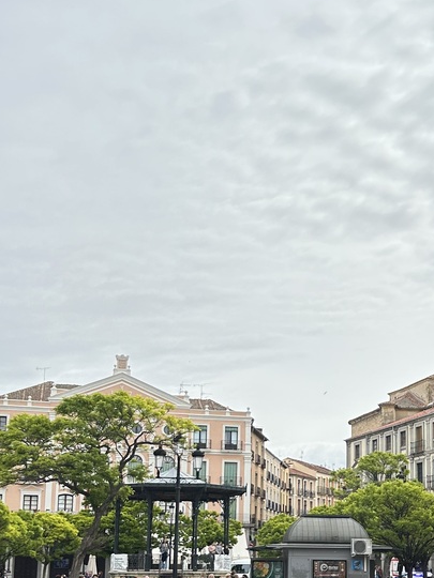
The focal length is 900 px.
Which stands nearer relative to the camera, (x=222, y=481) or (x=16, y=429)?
(x=16, y=429)

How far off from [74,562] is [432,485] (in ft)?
101

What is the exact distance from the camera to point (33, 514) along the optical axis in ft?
172

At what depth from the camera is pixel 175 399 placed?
257 ft

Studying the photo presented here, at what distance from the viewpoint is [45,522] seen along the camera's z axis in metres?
50.7

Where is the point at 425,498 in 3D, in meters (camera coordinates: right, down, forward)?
(12.80, 12.81, 53.18)

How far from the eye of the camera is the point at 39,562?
65.6 metres

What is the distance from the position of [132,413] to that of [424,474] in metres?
29.6

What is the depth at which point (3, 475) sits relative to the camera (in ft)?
139

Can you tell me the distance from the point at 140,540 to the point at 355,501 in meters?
13.4

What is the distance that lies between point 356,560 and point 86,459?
18600 mm

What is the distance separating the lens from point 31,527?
50096 millimetres

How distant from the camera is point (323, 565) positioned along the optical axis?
85.9 ft

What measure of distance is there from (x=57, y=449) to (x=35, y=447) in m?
1.10

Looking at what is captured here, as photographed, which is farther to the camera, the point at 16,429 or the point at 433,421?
the point at 433,421

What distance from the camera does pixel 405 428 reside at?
68.2 m

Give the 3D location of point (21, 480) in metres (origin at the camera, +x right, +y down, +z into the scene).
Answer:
(-9.32, 9.20, 43.26)

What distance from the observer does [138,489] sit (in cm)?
2932

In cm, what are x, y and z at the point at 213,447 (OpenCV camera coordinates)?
(-33, 1366, 7638)

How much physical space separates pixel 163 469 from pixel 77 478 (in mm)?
7984
